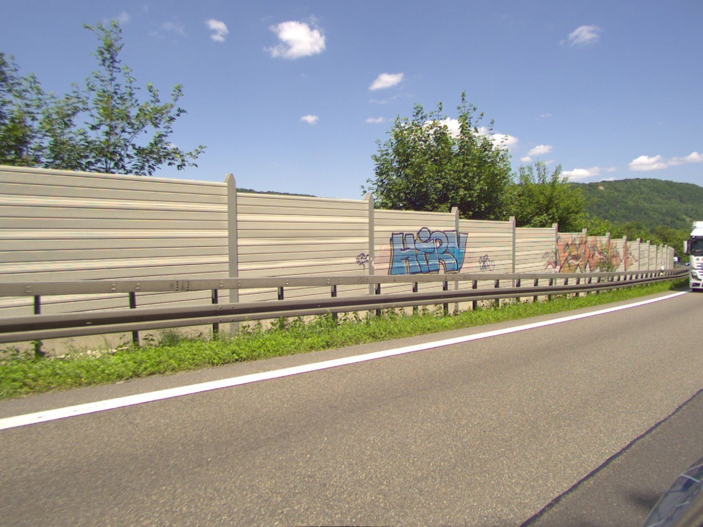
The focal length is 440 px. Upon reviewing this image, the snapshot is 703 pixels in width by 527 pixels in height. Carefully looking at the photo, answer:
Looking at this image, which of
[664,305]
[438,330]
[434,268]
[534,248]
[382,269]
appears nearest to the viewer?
[438,330]

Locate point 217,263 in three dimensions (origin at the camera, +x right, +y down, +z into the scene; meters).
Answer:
(-2.73, 0.00, 8.81)

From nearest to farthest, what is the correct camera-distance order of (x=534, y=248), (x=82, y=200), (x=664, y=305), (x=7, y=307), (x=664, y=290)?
1. (x=7, y=307)
2. (x=82, y=200)
3. (x=664, y=305)
4. (x=534, y=248)
5. (x=664, y=290)

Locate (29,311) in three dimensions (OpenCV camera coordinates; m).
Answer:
(-5.02, 0.72, 6.71)

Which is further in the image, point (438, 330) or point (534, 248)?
point (534, 248)

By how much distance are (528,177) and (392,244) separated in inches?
604

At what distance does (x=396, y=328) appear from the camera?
30.1 feet

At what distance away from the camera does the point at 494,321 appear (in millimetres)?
11540

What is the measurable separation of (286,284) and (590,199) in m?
20.6

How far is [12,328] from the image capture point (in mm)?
5389

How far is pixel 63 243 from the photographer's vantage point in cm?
704

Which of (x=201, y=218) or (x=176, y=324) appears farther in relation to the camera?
(x=201, y=218)

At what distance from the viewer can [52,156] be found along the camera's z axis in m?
8.92

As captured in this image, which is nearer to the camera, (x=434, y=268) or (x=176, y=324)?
(x=176, y=324)

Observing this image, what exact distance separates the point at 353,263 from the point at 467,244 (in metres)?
5.26

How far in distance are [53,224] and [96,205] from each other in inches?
27.5

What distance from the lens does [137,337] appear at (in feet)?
25.5

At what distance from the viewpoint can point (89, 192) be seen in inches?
286

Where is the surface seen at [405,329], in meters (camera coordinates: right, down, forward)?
(1.16, 1.35, 9.37)

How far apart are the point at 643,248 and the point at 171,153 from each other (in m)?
32.7

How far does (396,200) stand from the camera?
17182mm

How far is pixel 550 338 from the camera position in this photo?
8.90m

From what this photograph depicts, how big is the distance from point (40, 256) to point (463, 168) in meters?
15.8
